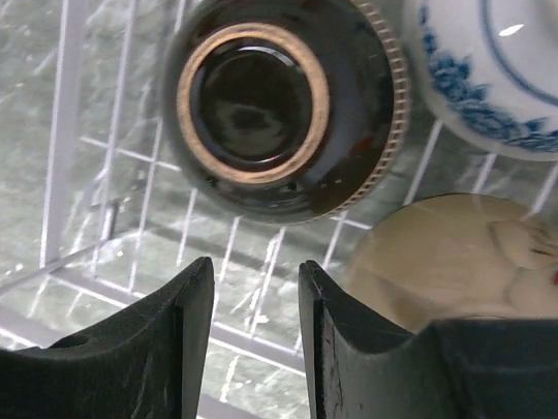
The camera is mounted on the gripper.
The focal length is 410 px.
Prompt: Q: lateral offset of the blue-and-white bowl at pixel (501, 42) from the end effector's fingertips. Round it.
Response: Right: 3 in

Prompt: Is the closest approach of the TCP's axis to the brown tan-lined round bowl at pixel (287, 92) within 1 in? (Y/N)
Response: N

